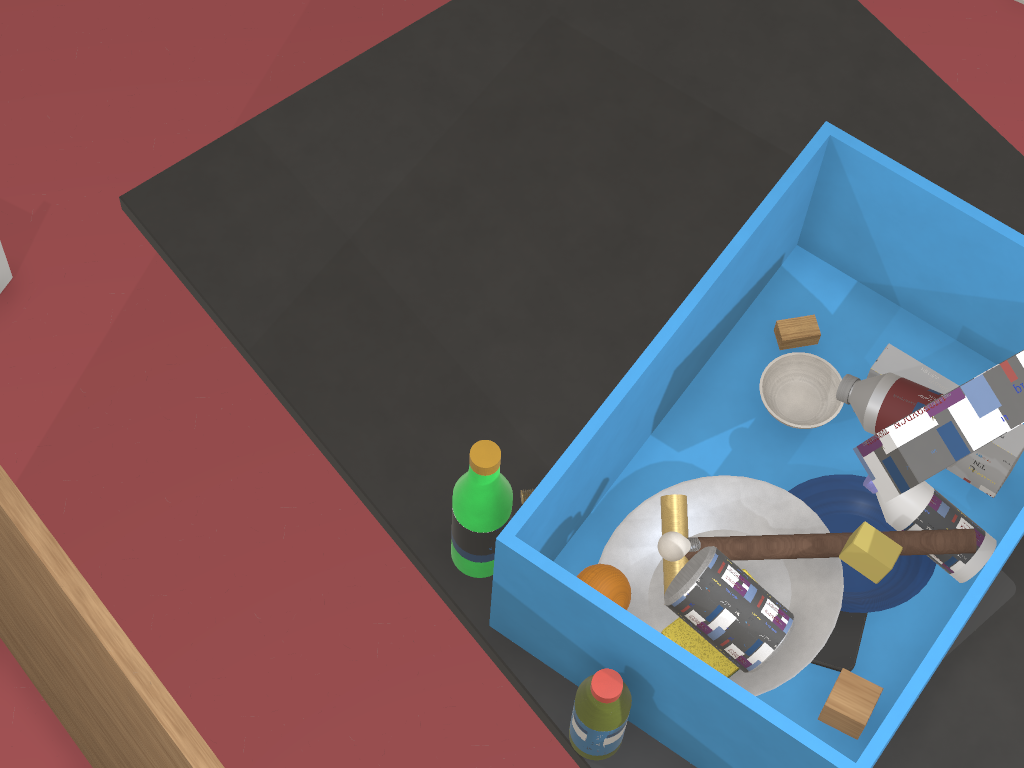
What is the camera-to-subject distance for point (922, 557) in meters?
2.126

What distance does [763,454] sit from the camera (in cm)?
222.0

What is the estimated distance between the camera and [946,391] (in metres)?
2.154

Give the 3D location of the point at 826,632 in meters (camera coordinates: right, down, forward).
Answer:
(0.313, 0.247, 2.035)

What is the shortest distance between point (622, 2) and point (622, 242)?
348 millimetres

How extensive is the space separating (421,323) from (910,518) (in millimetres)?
584

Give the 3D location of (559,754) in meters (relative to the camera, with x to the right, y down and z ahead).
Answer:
(0.063, 0.491, 2.711)

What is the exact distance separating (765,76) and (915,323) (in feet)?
1.224

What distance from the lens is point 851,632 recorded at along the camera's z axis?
2.116 metres

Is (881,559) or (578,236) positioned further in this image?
(578,236)

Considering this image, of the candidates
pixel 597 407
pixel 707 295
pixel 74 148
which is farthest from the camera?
pixel 74 148

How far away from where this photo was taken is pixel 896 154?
2.419m

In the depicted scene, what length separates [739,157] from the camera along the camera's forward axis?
240.9 cm

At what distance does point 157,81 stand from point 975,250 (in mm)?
1518

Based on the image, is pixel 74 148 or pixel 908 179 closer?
pixel 908 179

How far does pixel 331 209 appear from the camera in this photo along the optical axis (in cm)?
235.2

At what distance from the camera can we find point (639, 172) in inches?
94.21
